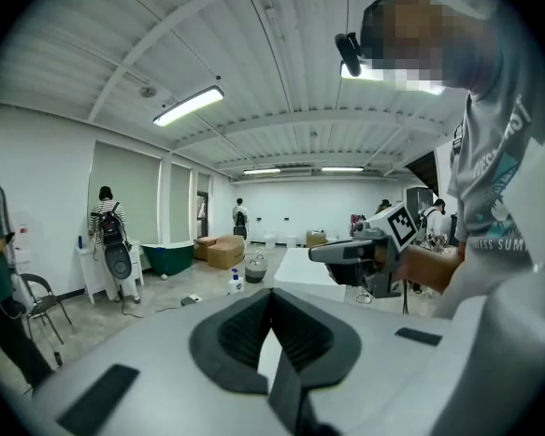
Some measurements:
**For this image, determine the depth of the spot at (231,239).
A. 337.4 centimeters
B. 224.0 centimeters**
A

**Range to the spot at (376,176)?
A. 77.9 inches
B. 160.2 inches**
B

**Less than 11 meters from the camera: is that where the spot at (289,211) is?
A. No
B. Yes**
B

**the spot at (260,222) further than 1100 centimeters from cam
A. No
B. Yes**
A

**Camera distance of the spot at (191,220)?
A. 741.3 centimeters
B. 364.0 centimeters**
B

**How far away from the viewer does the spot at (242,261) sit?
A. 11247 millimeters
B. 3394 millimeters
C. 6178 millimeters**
B

